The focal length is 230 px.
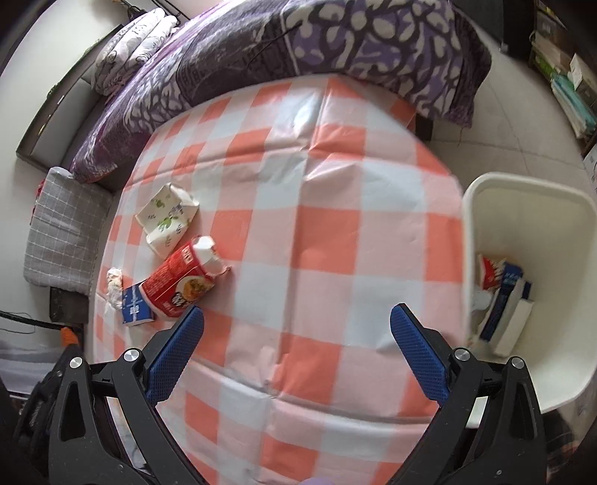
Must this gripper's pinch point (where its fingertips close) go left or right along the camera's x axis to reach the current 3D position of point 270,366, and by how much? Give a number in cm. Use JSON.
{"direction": "left", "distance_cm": 2.6}

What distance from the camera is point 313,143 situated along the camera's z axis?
8.85 inches

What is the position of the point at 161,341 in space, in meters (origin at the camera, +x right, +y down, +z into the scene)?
(-0.056, 0.040, 0.076)

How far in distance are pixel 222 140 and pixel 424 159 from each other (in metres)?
0.25

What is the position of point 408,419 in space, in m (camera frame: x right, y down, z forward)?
(0.087, 0.139, 0.126)

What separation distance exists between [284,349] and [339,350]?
0.159 ft

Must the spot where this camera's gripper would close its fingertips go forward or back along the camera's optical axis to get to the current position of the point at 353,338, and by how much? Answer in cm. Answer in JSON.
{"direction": "forward", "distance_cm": 3.5}

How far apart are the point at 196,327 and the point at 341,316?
11.3 cm

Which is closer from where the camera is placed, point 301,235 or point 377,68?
point 301,235

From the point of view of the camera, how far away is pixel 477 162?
38.4 cm

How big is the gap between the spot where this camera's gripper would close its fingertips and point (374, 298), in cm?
6.8

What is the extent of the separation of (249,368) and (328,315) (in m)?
0.09

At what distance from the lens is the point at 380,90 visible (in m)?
0.31

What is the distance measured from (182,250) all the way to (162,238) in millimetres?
64

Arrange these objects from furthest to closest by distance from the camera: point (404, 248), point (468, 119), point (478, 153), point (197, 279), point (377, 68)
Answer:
point (478, 153) → point (468, 119) → point (377, 68) → point (197, 279) → point (404, 248)

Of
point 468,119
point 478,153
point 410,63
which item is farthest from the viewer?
point 478,153

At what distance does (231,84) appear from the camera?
345mm

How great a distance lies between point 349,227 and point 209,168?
197 millimetres

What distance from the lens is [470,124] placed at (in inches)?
11.25

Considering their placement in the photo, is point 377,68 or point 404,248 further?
point 377,68

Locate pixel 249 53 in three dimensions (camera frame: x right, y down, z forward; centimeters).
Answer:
(-8.4, -32.4, 28.7)

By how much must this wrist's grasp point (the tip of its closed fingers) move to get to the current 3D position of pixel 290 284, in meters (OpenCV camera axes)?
(-0.008, -0.002, 0.067)

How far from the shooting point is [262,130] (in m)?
0.26

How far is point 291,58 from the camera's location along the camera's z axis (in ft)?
0.93

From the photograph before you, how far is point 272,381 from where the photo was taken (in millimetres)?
177

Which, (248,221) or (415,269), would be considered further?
(248,221)

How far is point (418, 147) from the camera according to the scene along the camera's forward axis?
0.21 metres
